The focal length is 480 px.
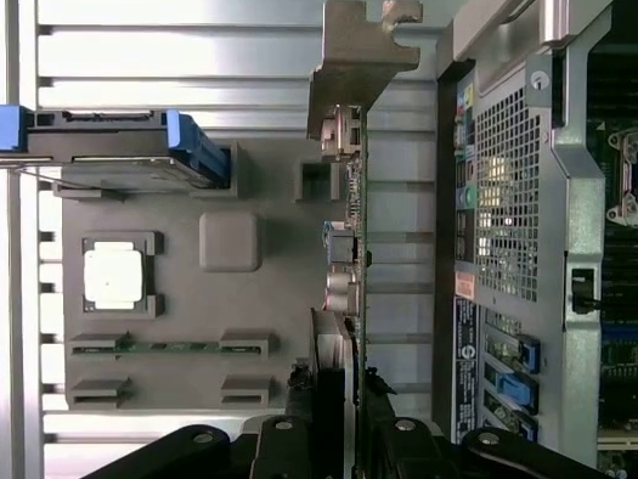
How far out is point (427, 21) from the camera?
14.62 inches

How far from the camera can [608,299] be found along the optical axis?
0.36 metres

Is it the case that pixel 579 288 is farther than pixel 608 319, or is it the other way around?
pixel 608 319

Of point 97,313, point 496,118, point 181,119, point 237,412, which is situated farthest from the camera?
point 237,412

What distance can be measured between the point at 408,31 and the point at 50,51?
0.28 metres

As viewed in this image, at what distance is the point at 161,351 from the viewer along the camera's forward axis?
34.6 cm

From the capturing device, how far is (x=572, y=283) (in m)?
0.21

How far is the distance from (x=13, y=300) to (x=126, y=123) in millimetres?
239

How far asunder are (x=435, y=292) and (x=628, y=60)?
0.740ft

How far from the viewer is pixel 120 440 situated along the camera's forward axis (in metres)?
0.38

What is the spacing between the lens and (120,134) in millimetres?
216

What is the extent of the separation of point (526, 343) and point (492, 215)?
0.284 feet

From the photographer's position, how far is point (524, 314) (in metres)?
0.25

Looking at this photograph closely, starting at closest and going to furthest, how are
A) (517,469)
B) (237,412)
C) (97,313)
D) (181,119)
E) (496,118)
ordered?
(517,469), (181,119), (496,118), (97,313), (237,412)

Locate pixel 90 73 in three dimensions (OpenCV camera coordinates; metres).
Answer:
(-0.178, -0.129, 0.369)

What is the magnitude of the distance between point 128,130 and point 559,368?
22.2 centimetres

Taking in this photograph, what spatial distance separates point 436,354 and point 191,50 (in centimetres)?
30.1

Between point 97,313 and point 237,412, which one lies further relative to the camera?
point 237,412

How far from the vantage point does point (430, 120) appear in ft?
1.23

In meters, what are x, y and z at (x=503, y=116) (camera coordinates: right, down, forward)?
(0.108, -0.072, 0.281)

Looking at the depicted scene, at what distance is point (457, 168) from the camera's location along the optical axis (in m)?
0.36

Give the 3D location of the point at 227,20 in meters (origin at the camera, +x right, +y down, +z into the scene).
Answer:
(-0.071, -0.170, 0.368)

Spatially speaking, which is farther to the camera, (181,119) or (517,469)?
(181,119)
